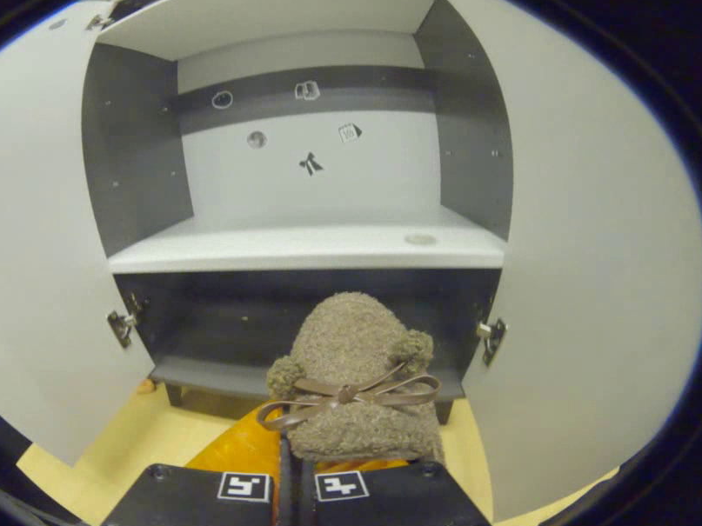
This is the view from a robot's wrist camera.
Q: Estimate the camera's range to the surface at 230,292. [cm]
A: Depth: 53.8 centimeters.
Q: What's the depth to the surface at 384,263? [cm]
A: Estimated at 25.7 centimeters.
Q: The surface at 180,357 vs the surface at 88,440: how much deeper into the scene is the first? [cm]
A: Just about 20.0 centimeters.
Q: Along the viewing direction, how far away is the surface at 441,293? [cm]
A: Close to 50.3 centimeters.
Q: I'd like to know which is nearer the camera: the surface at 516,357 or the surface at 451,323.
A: That's the surface at 516,357.
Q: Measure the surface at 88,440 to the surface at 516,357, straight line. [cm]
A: My estimate is 48.3 centimeters.
